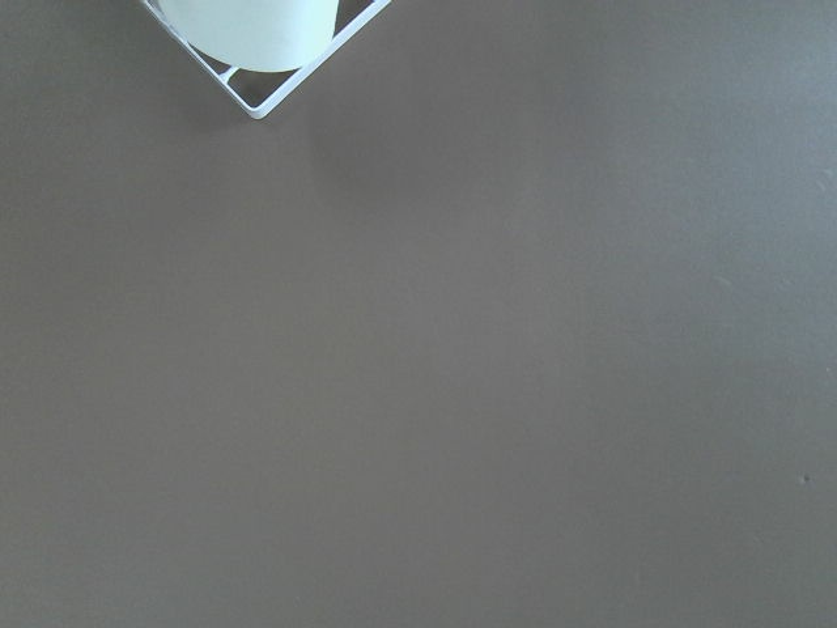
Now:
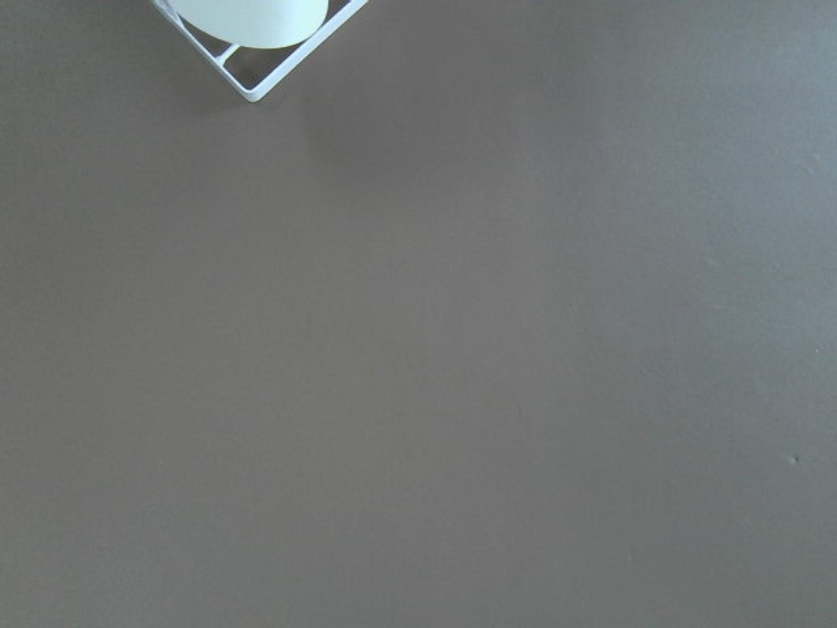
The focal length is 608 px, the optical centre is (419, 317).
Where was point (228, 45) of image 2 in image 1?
[228, 66]
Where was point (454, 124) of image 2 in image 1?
[461, 142]
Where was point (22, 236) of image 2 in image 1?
[24, 257]
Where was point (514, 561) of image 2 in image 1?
[521, 584]
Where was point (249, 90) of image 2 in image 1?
[253, 108]
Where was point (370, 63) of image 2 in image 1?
[376, 80]
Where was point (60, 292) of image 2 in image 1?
[63, 313]
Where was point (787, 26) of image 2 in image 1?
[800, 40]
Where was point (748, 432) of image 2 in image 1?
[758, 452]
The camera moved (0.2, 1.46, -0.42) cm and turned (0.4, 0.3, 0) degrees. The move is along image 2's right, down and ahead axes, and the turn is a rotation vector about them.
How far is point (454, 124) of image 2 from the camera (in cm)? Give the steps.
Match in image 1: (461, 142)
Lens distortion: small
Corrected for the turn = (461, 142) rotated by (-0.4, -0.3, 0) degrees = (458, 147)
Parallax in y = 147 - 124 = 23 px
Pixels from centre = 147 - 317 = -170 px
Depth = (focal length * move down - pixels from centre * move ahead) / parallax = (608 * 1.46 - (-170) * (-0.42)) / 23 = (887.68 - 71.4) / 23 = 816.28 / 23 = 35.5 cm
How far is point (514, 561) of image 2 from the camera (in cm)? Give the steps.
Match in image 1: (521, 584)
Lens distortion: small
Corrected for the turn = (521, 584) rotated by (-0.4, -0.3, 0) degrees = (518, 589)
Parallax in y = 589 - 561 = 28 px
Pixels from centre = 589 - 317 = 272 px
Depth = (focal length * move down - pixels from centre * move ahead) / parallax = (608 * 1.46 - 272 * (-0.42)) / 28 = (887.68 - (-114.24)) / 28 = 1001.92 / 28 = 35.8 cm
